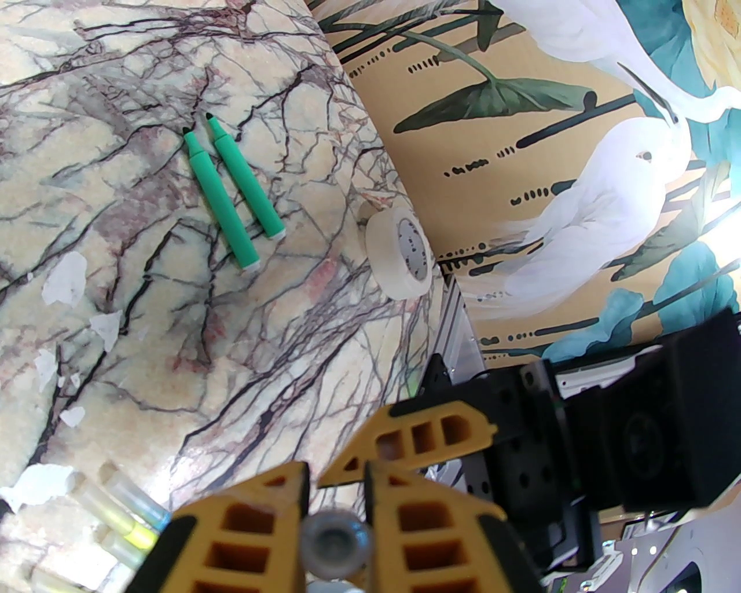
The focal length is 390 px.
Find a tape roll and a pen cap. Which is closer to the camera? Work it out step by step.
Tape roll: at (400, 256), depth ≈ 44.2 cm
Pen cap: at (85, 493), depth ≈ 14.9 cm
Depths: 14.9 < 44.2
Closer: pen cap
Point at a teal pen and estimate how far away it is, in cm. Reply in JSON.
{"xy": [240, 171], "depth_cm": 29.3}
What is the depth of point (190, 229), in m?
0.26
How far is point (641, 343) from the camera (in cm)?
61.8
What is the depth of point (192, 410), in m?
0.23
